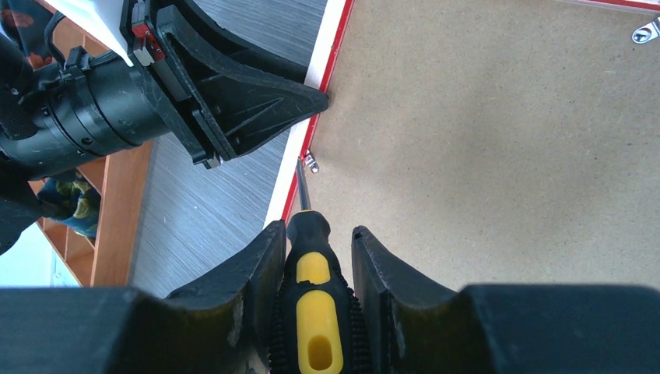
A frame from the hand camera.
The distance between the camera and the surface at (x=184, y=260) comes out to 16.2 inches.
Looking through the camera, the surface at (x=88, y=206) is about 15.9 inches away.
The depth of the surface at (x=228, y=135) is 9.0 inches.
